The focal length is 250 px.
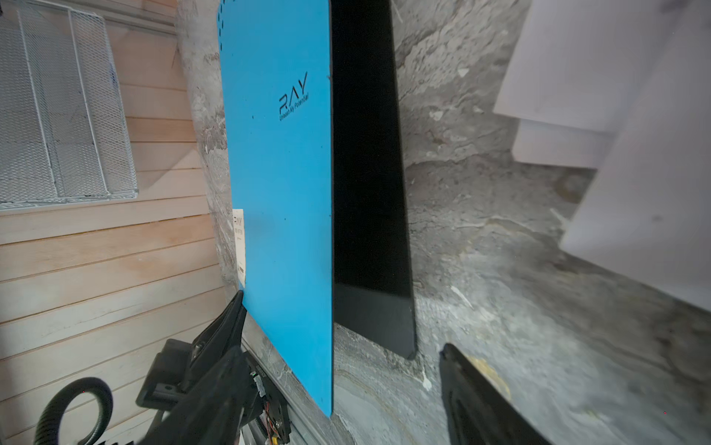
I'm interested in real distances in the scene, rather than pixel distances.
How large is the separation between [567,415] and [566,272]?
5.6 cm

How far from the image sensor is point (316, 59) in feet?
0.389

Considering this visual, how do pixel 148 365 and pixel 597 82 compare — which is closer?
pixel 597 82

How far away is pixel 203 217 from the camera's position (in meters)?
0.689

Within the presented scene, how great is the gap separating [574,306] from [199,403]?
0.128 metres

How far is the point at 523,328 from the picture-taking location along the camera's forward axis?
10.6 cm

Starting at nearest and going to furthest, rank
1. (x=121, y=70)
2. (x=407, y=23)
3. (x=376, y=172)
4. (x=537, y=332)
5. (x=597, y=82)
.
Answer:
(x=597, y=82)
(x=537, y=332)
(x=407, y=23)
(x=376, y=172)
(x=121, y=70)

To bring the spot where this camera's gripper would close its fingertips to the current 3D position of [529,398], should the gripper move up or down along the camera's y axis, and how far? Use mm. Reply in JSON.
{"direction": "down", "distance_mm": 24}

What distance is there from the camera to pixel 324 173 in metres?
0.117

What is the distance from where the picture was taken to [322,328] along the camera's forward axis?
0.128m

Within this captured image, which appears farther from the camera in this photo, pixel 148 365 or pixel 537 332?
pixel 148 365

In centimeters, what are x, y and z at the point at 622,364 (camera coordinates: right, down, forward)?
(9.6, 4.7, 8.5)

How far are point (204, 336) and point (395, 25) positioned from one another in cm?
30.8

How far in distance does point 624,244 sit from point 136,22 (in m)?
0.882

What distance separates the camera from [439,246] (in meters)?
0.131

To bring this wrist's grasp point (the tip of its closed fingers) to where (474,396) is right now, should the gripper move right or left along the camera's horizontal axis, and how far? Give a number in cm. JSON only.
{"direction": "right", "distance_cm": 3.9}

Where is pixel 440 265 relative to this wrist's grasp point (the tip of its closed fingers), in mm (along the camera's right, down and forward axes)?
(54, -27, 38)

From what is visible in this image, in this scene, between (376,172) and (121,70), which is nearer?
(376,172)

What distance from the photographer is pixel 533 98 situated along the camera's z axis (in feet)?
0.298

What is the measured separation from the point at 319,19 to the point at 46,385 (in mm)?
827

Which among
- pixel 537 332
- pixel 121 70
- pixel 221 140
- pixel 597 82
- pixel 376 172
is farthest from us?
pixel 121 70

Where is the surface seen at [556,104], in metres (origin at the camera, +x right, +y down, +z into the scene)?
(0.075, -0.037, 0.086)

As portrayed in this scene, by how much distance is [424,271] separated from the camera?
0.141m

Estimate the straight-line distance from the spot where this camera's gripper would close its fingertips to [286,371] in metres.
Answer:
0.317

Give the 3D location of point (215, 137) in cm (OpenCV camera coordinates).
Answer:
(-23.0, -14.0, 46.1)

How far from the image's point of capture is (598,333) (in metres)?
0.088

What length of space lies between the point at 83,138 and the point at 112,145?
4.2 cm
